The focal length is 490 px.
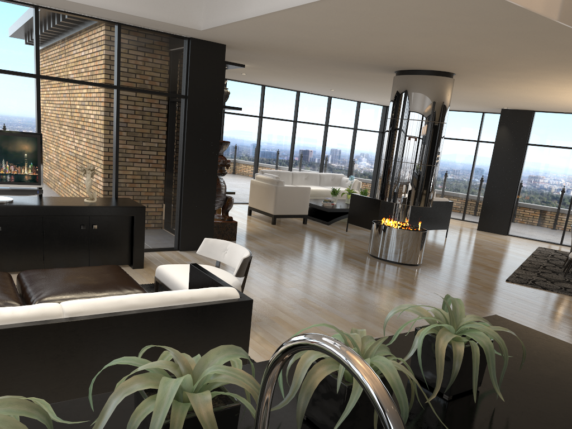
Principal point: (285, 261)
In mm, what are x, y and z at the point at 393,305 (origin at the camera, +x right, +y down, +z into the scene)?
(1185, 486, 5433)

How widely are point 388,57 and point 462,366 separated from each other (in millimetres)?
5592

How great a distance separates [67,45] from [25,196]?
174 cm

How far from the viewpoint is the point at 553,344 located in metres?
1.76

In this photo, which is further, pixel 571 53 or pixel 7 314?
pixel 571 53

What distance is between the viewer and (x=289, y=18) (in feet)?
15.0

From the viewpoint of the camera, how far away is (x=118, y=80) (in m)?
5.81

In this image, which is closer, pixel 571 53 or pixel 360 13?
pixel 360 13

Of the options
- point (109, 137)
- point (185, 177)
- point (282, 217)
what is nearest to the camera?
point (109, 137)

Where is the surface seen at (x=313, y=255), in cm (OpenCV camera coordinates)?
(41, -9, 736)

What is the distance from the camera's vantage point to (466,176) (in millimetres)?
12721

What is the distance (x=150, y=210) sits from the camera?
6.50 m

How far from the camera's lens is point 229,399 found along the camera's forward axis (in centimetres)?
91

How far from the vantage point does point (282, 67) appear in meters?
7.95

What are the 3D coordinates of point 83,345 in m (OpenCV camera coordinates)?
(-0.98, 0.40, 2.38)

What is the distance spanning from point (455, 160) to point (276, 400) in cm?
1277

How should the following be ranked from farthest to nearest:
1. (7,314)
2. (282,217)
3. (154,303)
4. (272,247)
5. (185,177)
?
1. (282,217)
2. (272,247)
3. (185,177)
4. (154,303)
5. (7,314)

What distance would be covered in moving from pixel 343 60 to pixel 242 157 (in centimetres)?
518

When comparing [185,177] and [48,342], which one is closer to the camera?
[48,342]

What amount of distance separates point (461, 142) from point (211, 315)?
11.6m

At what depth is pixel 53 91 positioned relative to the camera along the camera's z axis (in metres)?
5.52

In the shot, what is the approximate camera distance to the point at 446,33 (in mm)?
4498

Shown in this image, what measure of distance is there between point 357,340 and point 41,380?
1.81m
